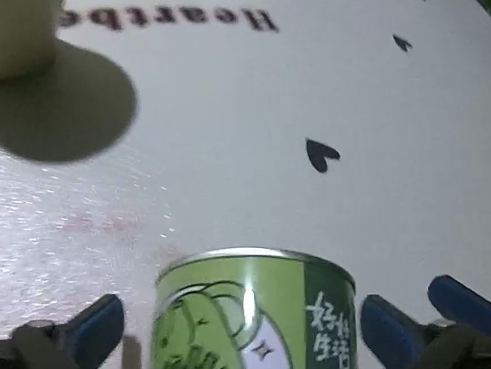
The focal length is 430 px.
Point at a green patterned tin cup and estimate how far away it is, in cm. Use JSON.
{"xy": [251, 330], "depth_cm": 10.9}
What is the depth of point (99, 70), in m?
0.232
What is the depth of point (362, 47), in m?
0.345
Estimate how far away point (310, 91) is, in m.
0.284
